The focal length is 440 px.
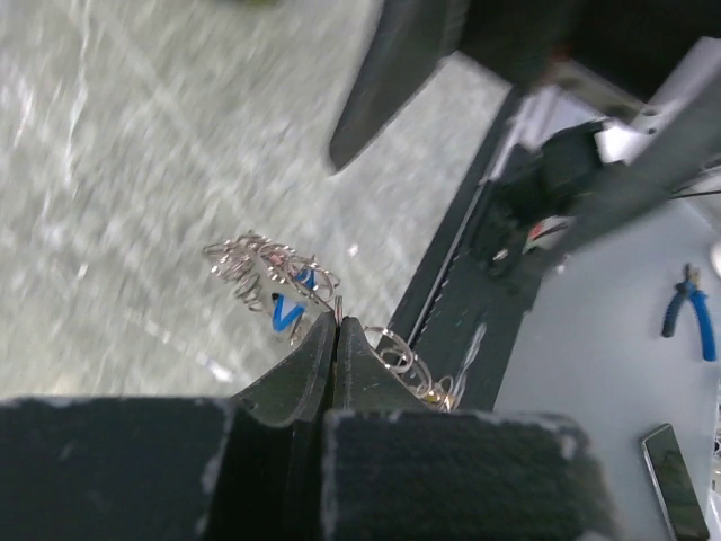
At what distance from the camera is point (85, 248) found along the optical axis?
1.175ft

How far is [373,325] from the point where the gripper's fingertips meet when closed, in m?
0.306

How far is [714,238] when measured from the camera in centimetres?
78.0

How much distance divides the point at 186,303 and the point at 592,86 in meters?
0.336

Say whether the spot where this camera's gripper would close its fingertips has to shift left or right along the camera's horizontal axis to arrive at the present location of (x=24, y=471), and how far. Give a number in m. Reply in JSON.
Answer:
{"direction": "left", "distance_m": 0.018}

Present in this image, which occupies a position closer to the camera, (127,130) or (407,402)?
(407,402)

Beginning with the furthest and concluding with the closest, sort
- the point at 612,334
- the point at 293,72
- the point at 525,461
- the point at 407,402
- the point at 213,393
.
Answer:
the point at 612,334 → the point at 293,72 → the point at 213,393 → the point at 407,402 → the point at 525,461

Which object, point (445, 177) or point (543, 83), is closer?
point (543, 83)

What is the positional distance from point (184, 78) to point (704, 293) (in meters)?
0.797

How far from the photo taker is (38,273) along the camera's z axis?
0.340 meters

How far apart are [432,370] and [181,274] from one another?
266mm

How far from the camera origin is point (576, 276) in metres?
0.597

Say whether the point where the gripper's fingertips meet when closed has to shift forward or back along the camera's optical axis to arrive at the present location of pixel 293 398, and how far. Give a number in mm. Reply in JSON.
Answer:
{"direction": "back", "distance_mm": 69}

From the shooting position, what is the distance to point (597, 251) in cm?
62.9

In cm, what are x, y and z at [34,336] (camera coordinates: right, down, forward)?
(-24.5, 4.8, 32.9)

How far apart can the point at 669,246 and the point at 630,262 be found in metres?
0.117

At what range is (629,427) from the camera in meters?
0.569

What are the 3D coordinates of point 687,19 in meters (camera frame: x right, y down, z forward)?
(0.098, -0.075, 0.130)

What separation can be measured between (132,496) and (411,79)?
165mm

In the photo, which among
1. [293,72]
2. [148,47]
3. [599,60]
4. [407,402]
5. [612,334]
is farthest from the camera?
[612,334]

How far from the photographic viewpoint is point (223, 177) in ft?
1.390

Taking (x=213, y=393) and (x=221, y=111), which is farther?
(x=221, y=111)

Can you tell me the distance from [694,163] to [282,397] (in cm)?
11.3

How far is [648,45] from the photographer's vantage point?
14.8 centimetres

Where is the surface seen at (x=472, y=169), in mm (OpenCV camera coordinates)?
(147, -134, 571)

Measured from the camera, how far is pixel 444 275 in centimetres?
50.8

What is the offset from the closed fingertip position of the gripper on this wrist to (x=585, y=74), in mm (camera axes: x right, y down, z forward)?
(90, -91, 13)
